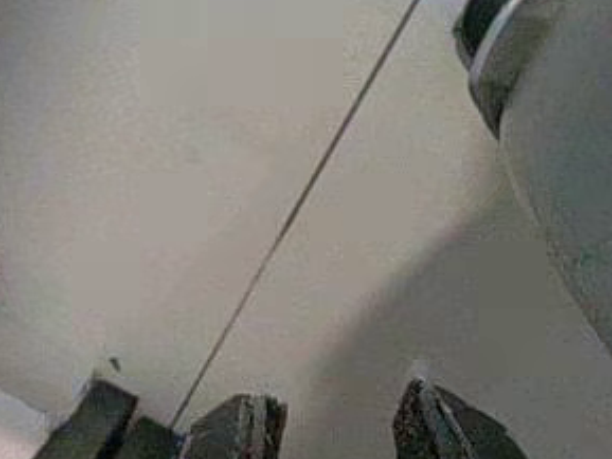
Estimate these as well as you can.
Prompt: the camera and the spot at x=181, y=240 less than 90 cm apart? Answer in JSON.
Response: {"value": true}

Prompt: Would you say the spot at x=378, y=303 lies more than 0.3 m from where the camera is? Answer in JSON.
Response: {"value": true}

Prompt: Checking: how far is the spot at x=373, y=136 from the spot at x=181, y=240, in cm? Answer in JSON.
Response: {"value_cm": 16.2}

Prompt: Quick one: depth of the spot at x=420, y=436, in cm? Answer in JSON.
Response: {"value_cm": 9.6}

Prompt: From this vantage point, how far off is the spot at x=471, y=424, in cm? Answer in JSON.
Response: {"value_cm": 9.5}

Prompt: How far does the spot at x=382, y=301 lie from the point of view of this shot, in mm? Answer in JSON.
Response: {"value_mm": 644}

